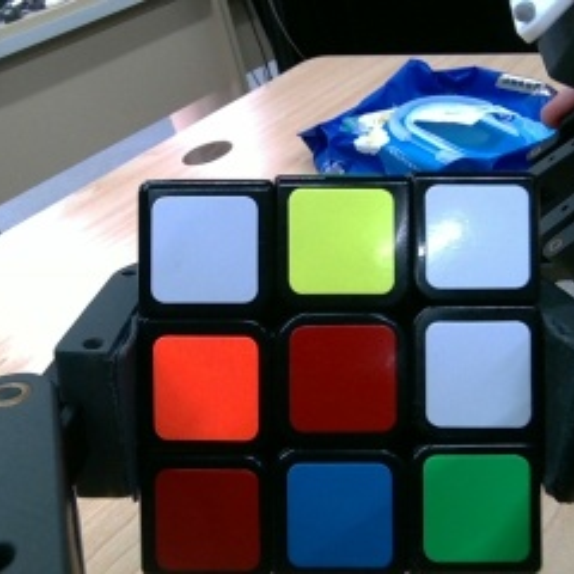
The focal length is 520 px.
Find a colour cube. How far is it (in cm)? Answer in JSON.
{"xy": [340, 340], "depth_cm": 8.0}
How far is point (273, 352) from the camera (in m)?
0.081
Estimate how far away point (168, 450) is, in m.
0.082
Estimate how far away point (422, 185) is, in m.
0.081
